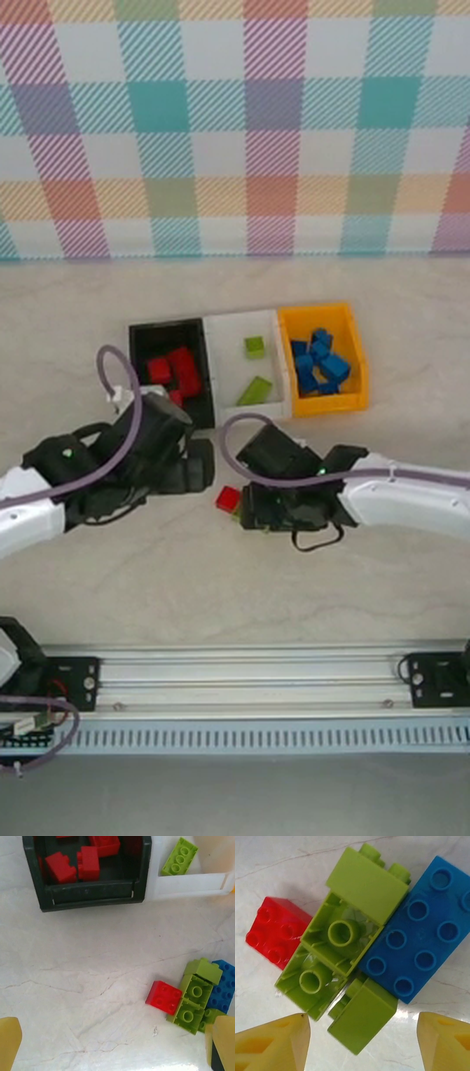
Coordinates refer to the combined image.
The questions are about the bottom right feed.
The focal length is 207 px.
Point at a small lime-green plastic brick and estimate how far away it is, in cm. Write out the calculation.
Location: (363, 1014)
Endpoints: (337, 1039), (382, 987)
Size in the image = sqrt((382 - 337)^2 + (1039 - 987)^2) = 69 px
Real size: about 3.4 cm
Depth = focal length * real size / size in the image = 207 * 3.4 / 69 = 10.2 cm
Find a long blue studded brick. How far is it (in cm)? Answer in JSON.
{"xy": [433, 926], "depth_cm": 9.2}
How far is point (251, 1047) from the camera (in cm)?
7.1
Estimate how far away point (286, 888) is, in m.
0.13
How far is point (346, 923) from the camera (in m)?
0.10
